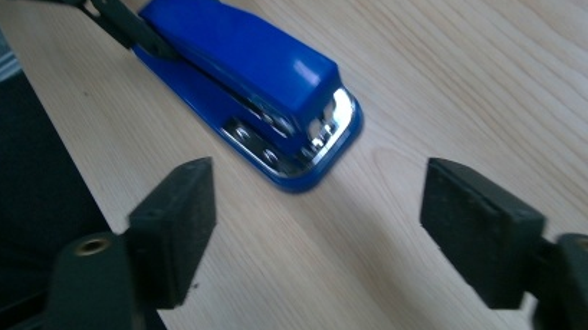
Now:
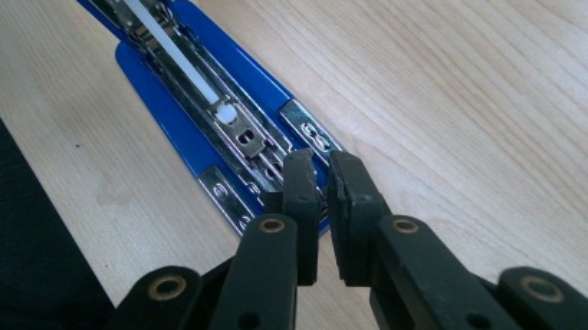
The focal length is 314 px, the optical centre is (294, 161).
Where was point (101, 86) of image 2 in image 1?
[107, 46]
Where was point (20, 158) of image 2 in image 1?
[38, 116]
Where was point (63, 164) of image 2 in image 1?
[72, 107]
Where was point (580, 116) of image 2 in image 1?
[505, 62]
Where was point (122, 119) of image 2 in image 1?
[123, 71]
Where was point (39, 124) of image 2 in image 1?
[54, 76]
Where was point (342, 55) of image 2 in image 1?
[307, 17]
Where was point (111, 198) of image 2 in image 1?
[109, 133]
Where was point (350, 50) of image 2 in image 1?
[313, 14]
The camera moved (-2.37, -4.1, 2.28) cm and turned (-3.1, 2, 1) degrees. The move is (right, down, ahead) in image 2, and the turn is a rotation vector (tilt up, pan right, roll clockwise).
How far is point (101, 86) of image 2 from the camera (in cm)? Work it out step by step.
In image 1: (107, 46)
Lens distortion: small
Corrected for the turn = (107, 46) rotated by (3.1, -2, -1) degrees = (85, 27)
Shift in y = 27 − 86 = -59 px
Pixels from centre = 27 − 161 = -134 px
Depth = (focal length × move down − pixels from centre × move ahead) / shift = (314 × (-4.1) − (-134) × 2.28) / (-59) = (-1287.4 − (-305.52)) / (-59) = -981.88 / (-59) = 16.6 cm
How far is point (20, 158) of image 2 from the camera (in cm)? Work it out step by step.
In image 1: (38, 116)
Lens distortion: small
Corrected for the turn = (38, 116) rotated by (3.1, -2, -1) degrees = (16, 102)
Shift in y = 102 − 158 = -56 px
Pixels from centre = 102 − 161 = -59 px
Depth = (focal length × move down − pixels from centre × move ahead) / shift = (314 × (-4.1) − (-59) × 2.28) / (-56) = (-1287.4 − (-134.52)) / (-56) = -1152.88 / (-56) = 20.6 cm
